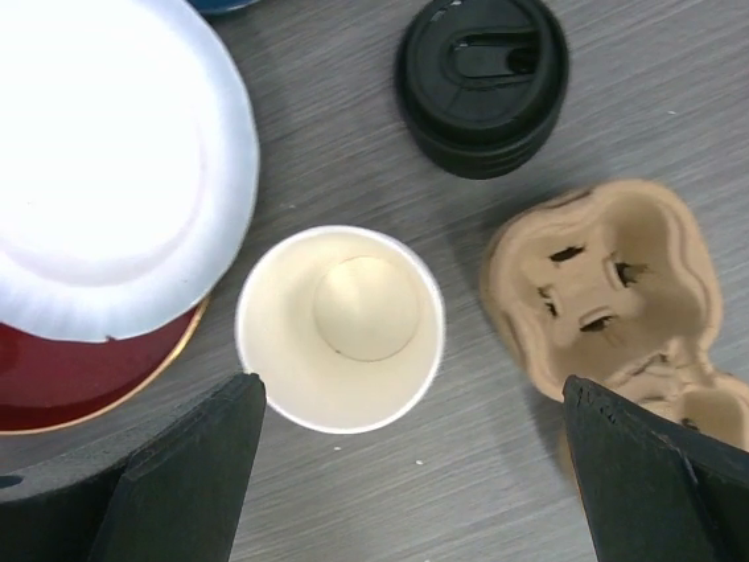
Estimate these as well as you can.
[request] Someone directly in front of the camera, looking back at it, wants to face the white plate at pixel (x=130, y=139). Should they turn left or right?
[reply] right
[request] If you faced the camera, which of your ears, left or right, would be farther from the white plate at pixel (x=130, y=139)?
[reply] left
